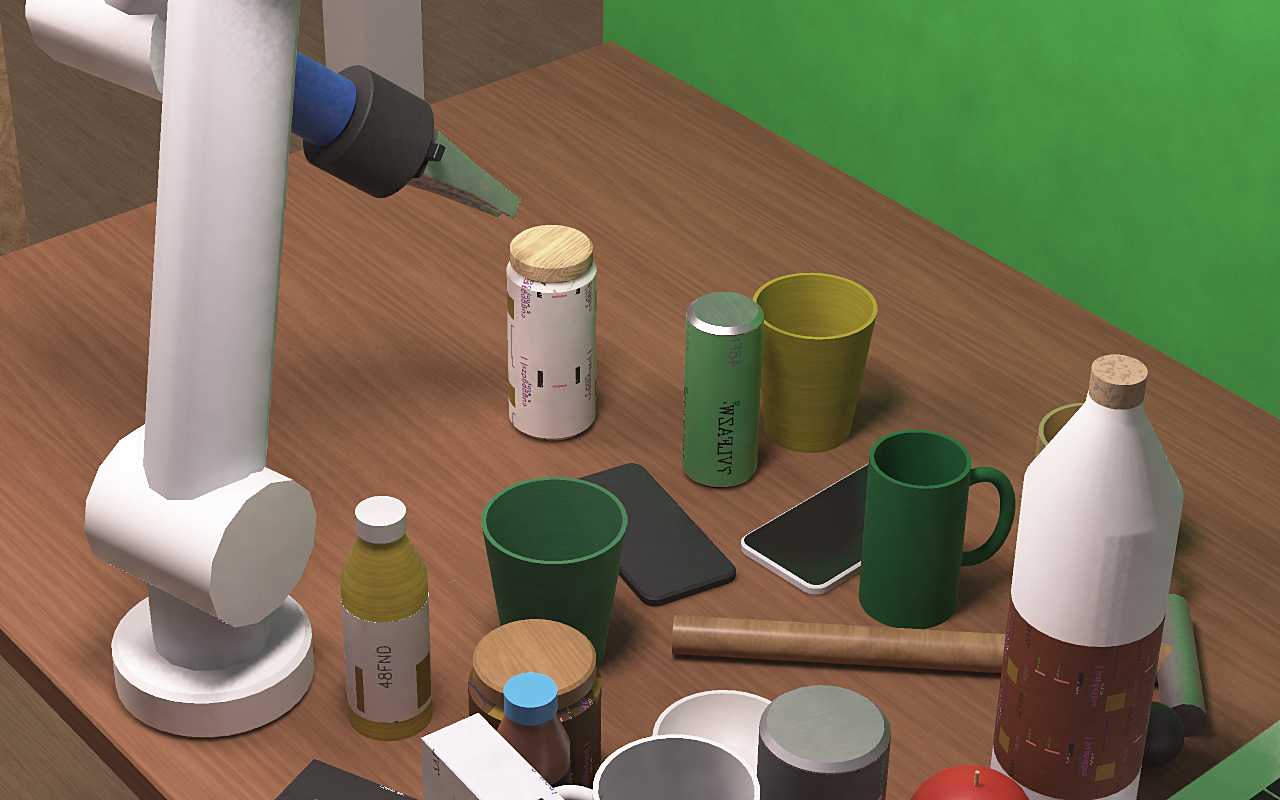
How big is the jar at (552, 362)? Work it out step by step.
Physical size ≈ 15.6 cm
Opposite edges: (552, 225), (552, 440)
Size in pixels = 440 - 225 = 215 px
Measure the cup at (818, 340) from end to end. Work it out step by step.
Physical size ≈ 12.7 cm
Opposite edges: (812, 273), (828, 450)
Size in pixels = sqrt((828 - 812)^2 + (450 - 273)^2) = 178 px
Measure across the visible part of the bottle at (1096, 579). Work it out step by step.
Physical size ≈ 8.6 cm
Opposite edges: (1013, 570), (1169, 588)
Size in pixels = sqrt((1169 - 1013)^2 + (588 - 570)^2) = 157 px
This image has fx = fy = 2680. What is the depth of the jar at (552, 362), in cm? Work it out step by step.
Depth = focal length * physical size / size in pixels = 2680 * 15.6 / 215 = 194.5 cm
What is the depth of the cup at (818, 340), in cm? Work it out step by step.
Depth = focal length * physical size / size in pixels = 2680 * 12.7 / 178 = 191.2 cm
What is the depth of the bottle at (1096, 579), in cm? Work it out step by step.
Depth = focal length * physical size / size in pixels = 2680 * 8.6 / 157 = 146.8 cm
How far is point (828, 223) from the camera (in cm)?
218.5
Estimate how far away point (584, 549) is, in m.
1.72
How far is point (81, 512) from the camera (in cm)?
184.5
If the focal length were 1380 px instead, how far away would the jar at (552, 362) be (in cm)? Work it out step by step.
Depth = focal length * physical size / size in pixels = 1380 * 15.6 / 215 = 100.1 cm
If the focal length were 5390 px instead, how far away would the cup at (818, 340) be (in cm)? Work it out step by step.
Depth = focal length * physical size / size in pixels = 5390 * 12.7 / 178 = 384.6 cm
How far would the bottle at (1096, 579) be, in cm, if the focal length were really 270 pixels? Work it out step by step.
Depth = focal length * physical size / size in pixels = 270 * 8.6 / 157 = 14.8 cm
